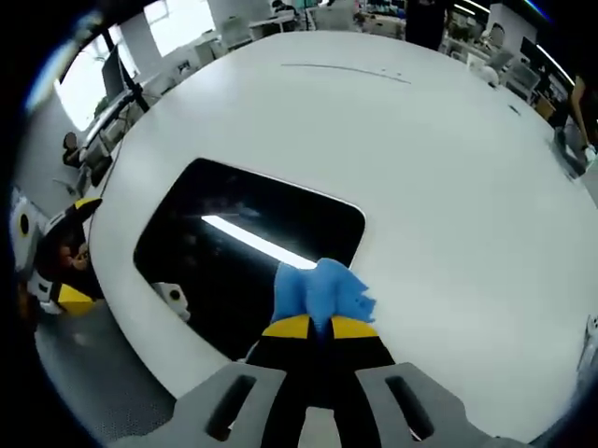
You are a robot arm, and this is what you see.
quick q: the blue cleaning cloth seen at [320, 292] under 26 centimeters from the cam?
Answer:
yep
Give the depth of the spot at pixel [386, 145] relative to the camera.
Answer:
20.2 centimeters
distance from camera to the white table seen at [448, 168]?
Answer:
18.3 centimeters
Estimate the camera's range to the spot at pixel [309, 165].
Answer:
19.7 centimeters
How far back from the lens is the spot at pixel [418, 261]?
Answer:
14.6 centimeters
